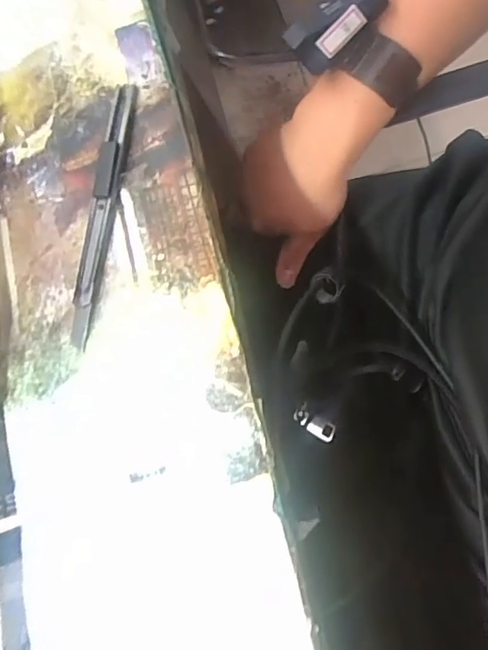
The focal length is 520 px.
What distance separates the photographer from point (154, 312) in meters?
0.273

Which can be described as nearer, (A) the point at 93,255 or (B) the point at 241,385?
(B) the point at 241,385

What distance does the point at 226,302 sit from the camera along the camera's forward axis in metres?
0.266

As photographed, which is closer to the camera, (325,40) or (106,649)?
(106,649)

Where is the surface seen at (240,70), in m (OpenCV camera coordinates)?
(-0.006, -0.585, 1.111)

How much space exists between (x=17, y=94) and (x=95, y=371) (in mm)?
177

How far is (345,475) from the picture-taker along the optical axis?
1.343ft

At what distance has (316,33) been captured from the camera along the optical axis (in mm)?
301

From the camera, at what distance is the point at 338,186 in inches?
15.08

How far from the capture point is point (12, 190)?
30.8 centimetres

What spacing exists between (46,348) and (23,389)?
0.81 inches

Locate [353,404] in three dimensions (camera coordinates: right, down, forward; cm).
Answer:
(9.0, 5.7, 41.6)

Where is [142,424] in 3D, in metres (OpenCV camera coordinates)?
(-0.044, 0.042, 0.268)

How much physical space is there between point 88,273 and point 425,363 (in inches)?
9.29

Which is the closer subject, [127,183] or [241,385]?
[241,385]

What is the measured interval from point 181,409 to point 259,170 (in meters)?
0.233

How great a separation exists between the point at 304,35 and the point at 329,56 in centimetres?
2.1

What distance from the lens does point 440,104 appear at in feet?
1.297

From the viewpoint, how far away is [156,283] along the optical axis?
10.84 inches

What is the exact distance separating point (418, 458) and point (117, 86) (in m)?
0.333

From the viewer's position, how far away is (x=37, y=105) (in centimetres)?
31.5
